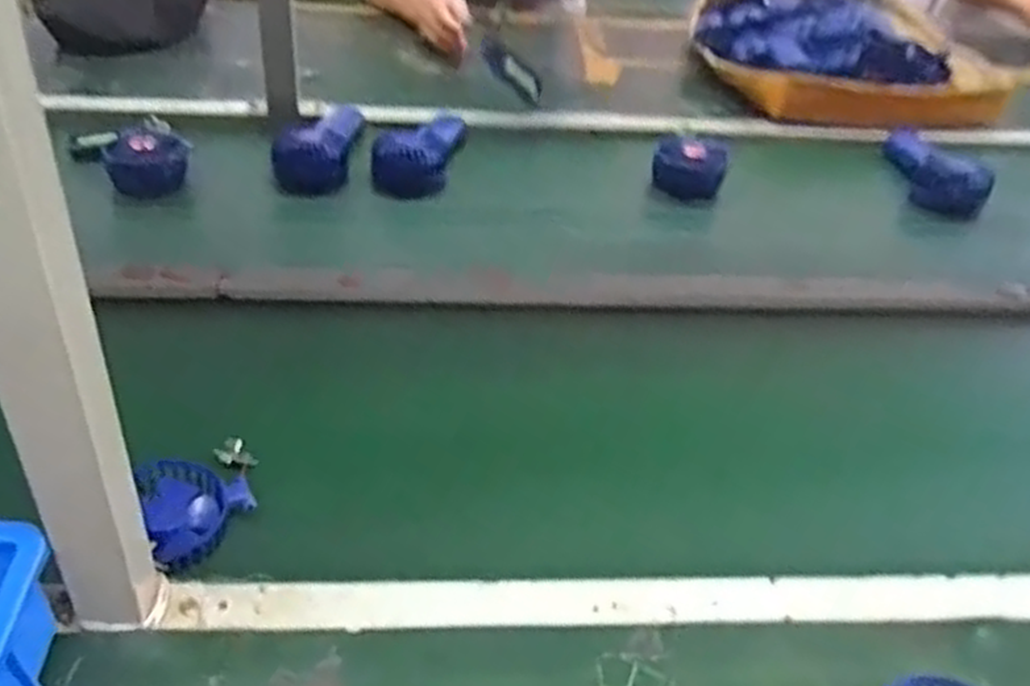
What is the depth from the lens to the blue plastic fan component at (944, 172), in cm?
110.4
